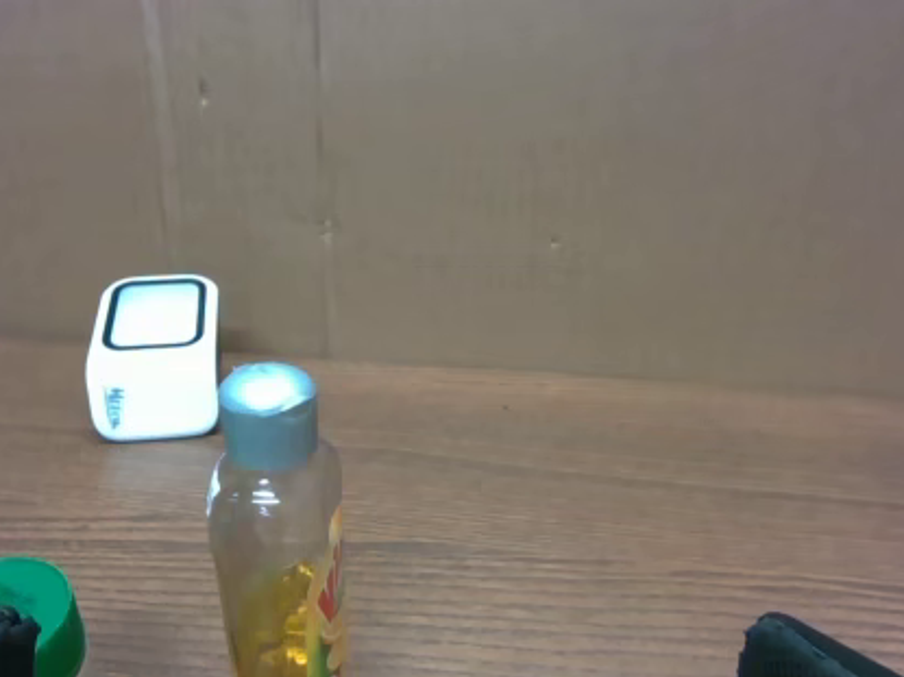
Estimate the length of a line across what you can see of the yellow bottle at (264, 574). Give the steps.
Actual span ≈ 4.1 cm
Opposite edges: (218, 577), (340, 570)
Span in pixels = √((340 - 218)² + (577 - 570)²) = 122 px
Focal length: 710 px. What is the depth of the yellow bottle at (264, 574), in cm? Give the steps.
Distance from the camera = focal length · actual span / span in pixels = 710 · 4.1 / 122 = 23.9 cm
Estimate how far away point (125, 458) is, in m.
0.494
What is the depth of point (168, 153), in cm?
60.5
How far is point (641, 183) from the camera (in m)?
0.551
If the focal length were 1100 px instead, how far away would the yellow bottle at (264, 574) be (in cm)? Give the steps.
Distance from the camera = focal length · actual span / span in pixels = 1100 · 4.1 / 122 = 37.0 cm
